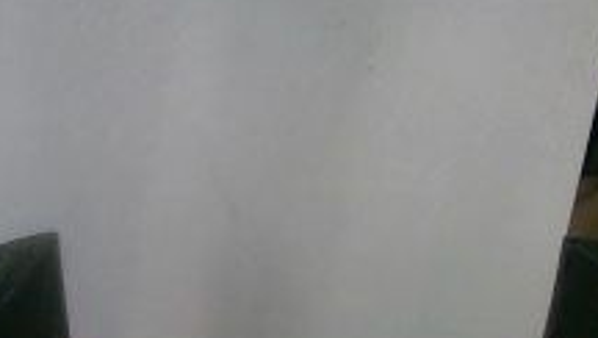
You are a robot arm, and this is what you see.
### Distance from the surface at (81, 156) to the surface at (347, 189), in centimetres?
9.0 cm

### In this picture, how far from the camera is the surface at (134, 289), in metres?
0.199 m

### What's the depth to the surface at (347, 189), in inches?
8.1 in

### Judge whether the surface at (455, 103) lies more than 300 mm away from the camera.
no

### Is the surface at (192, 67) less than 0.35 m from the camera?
yes

